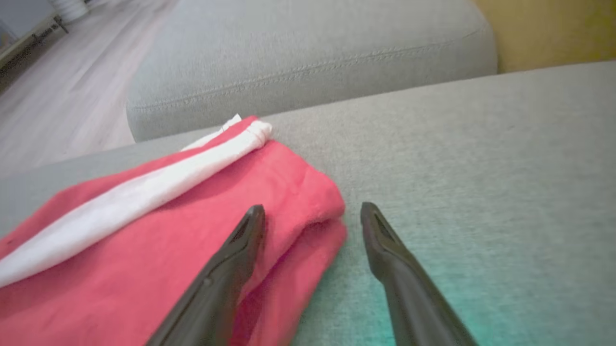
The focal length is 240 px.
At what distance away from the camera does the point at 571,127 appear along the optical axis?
135 mm

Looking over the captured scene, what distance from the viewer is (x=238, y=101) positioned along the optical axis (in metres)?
0.315

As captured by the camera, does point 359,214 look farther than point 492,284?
Yes

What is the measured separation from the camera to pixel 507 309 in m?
0.089

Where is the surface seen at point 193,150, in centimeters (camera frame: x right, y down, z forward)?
(-7.6, -2.8, 15.6)

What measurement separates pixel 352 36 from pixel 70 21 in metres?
3.250

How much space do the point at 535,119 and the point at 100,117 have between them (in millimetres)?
1394

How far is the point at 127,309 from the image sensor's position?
4.05 inches

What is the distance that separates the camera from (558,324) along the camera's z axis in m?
0.083

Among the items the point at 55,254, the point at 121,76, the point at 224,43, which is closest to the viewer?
the point at 55,254

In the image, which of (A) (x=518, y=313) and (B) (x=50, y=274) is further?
(B) (x=50, y=274)

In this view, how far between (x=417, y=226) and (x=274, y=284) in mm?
72

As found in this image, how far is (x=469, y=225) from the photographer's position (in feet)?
0.361

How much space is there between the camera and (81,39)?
1753 mm

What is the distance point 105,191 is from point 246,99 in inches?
8.65

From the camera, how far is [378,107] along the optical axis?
0.178 m

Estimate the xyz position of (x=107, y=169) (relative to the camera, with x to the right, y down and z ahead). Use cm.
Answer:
(-16.9, -2.0, 19.5)
